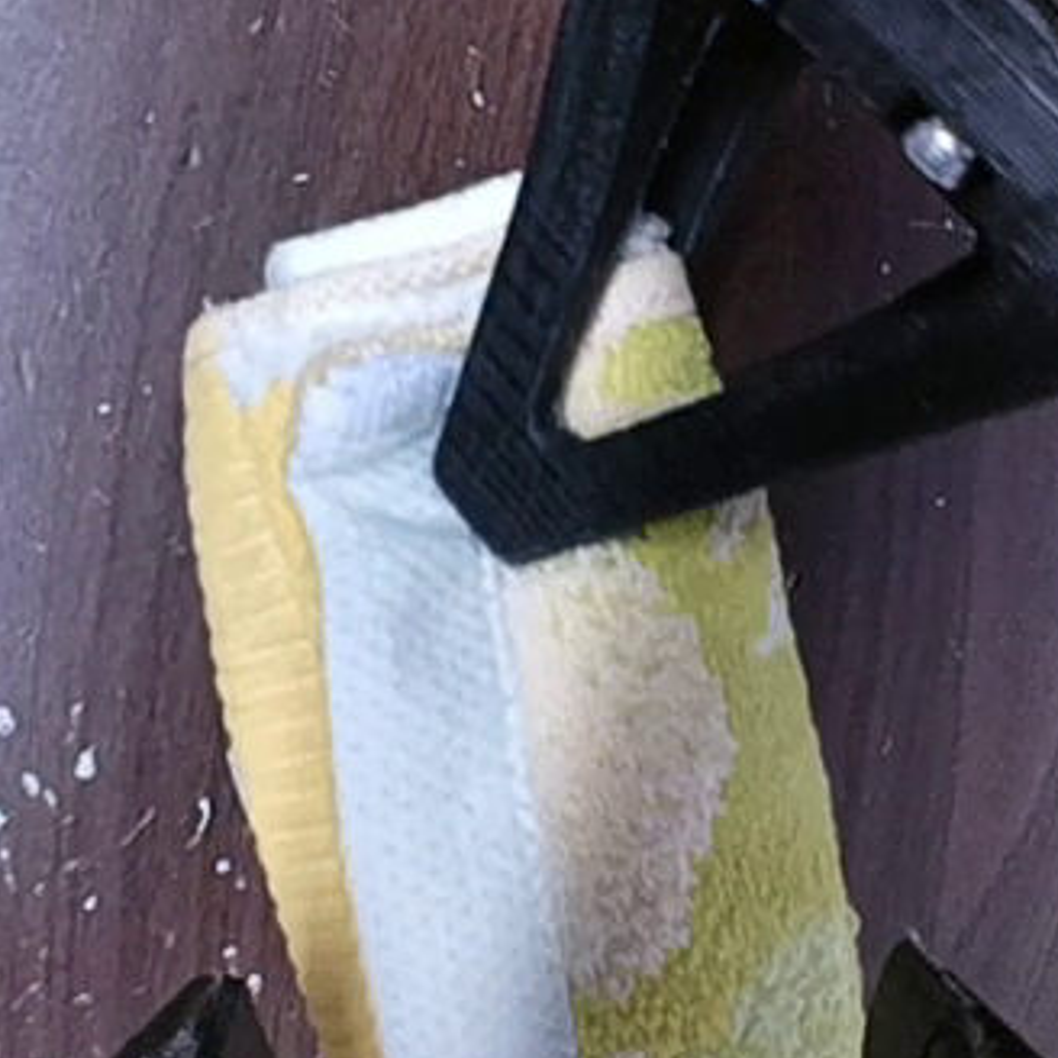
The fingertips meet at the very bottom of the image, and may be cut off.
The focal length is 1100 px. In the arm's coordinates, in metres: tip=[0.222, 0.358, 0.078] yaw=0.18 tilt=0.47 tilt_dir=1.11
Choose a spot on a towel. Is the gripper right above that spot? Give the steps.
Towel: pixel (533, 782)
Spot straight below the gripper: (552, 1003)
Gap right in the picture ≈ 0.001 m
Gap up in the picture ≈ 0.021 m
Picture right, in the arm's axes = (cos(yaw), sin(yaw)) = (cos(0.18), sin(0.18)) = (0.984, 0.179)
Picture up, in the arm's axes = (-sin(yaw), cos(yaw)) = (-0.179, 0.984)
Move = gap right × picture right + gap up × picture up = 0.001 × (0.984, 0.179) + 0.021 × (-0.179, 0.984) = (-0.003, 0.021) m
New position = tip + move = (0.222, 0.358) + (-0.003, 0.021) = (0.219, 0.379) m
Distance to move = √((-0.003)² + 0.021²) = 0.021 m
Lined up (within 0.02 m)? 0.021 ≥ 0.02, so no
